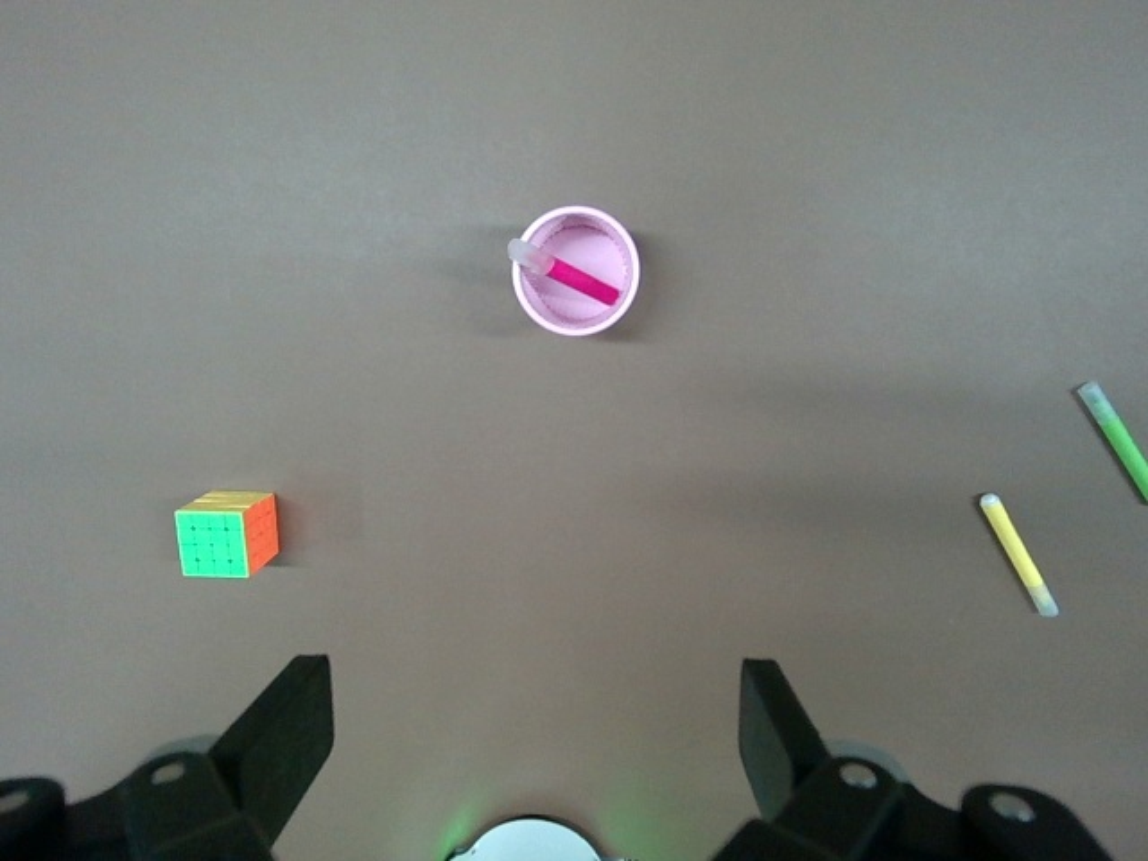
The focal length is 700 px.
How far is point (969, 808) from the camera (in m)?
0.096
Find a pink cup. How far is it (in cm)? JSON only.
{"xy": [583, 237], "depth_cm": 56.7}
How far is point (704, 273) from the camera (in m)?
0.580
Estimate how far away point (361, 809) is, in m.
0.707
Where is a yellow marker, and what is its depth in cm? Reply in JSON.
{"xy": [991, 503], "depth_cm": 60.8}
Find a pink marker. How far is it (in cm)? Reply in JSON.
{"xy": [528, 255], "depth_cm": 47.7}
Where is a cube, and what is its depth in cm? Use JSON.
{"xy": [225, 530], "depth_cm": 58.1}
